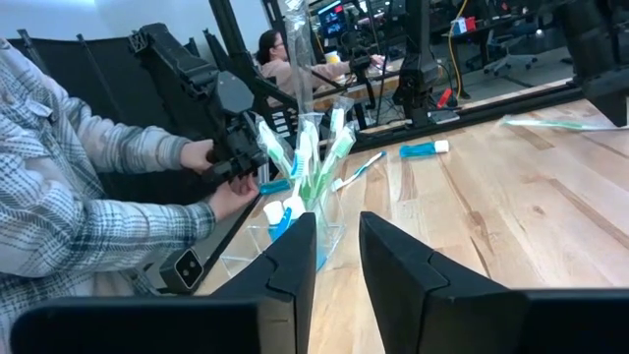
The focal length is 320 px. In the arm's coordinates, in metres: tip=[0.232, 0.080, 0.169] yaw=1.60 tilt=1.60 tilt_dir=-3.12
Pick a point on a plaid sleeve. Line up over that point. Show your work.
Plaid sleeve: pixel (112, 239)
Where the gripper would land: below the picture
Offset right in the picture: about -0.280 m
Offset up in the picture: about 0.233 m
Picture right, in the arm's axes = (cos(yaw), sin(yaw)) = (cos(1.60), sin(1.60)) = (-0.029, 1.000)
Picture up, in the arm's axes = (-sin(yaw), cos(yaw)) = (-1.000, -0.029)
Move = offset right * picture right + offset up * picture up = -0.280 * (-0.029, 1.000) + 0.233 * (-1.000, -0.029) = (-0.225, -0.287) m
New position = tip + move = (0.232, 0.080) + (-0.225, -0.287) = (0.007, -0.207) m
Length of the move = sqrt((-0.225)^2 + (-0.287)^2) = 0.365 m
Lined up to begin with (within 0.02 m)? 0.365 >= 0.02, so no
